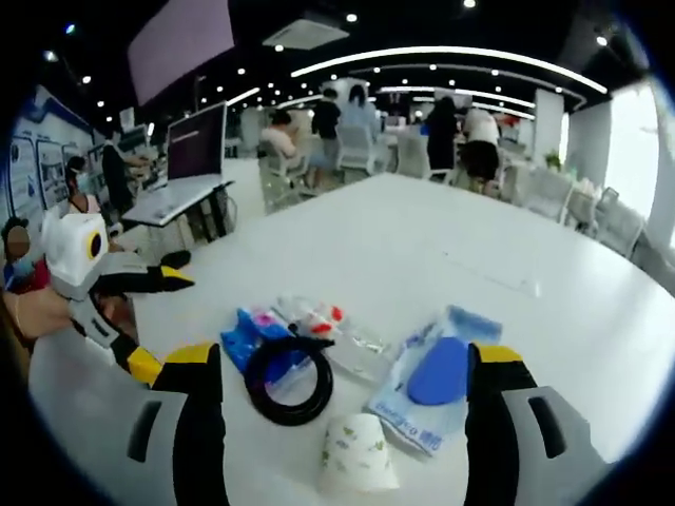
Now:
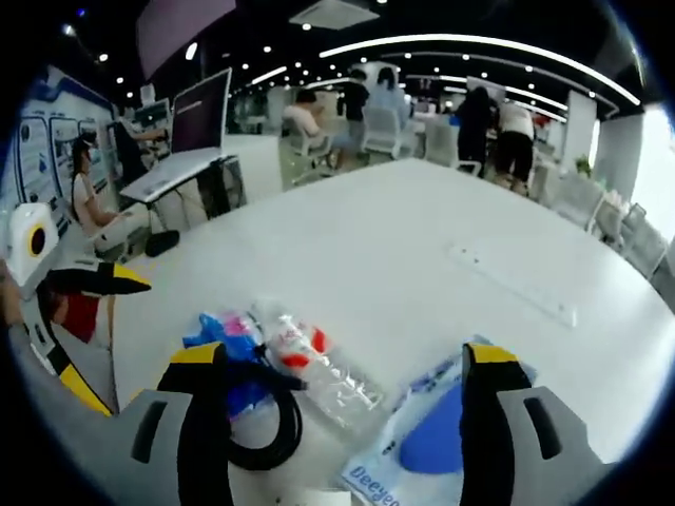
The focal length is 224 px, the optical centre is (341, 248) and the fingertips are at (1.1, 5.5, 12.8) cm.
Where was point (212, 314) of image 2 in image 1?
[246, 309]
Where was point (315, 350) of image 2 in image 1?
[335, 320]
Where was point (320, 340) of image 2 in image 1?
[337, 313]
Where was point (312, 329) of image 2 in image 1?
[330, 307]
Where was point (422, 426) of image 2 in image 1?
[420, 370]
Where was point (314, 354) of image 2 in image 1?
[335, 322]
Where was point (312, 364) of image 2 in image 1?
[334, 330]
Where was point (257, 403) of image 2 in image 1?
[297, 365]
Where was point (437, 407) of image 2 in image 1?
[428, 356]
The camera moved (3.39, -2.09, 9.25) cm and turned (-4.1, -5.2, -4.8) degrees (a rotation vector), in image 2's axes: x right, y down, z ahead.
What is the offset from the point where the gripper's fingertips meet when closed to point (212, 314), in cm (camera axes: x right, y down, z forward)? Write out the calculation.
Same point in image 1: (246, 309)
Lens distortion: too large to triangulate
Depth ≈ 26.5 cm
Right of the camera ≈ -18.0 cm
Down from the camera ≈ 9.2 cm
From the fingertips = (right, down, depth) − fingertips = (-18.0, 9.2, 26.5) − (1.1, 5.5, 12.8) = (-19.1, 3.7, 13.7) cm
If I closed now, would that point be between the fingertips? no
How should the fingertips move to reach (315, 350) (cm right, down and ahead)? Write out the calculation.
Same point in image 1: (335, 320)
Lens distortion: too large to triangulate
Depth ≈ 17.6 cm
Right of the camera ≈ -2.2 cm
Down from the camera ≈ 8.7 cm
From the fingertips = (right, down, depth) − fingertips = (-2.2, 8.7, 17.6) − (1.1, 5.5, 12.8) = (-3.3, 3.2, 4.8) cm
If I closed now, would that point be between the fingertips? no
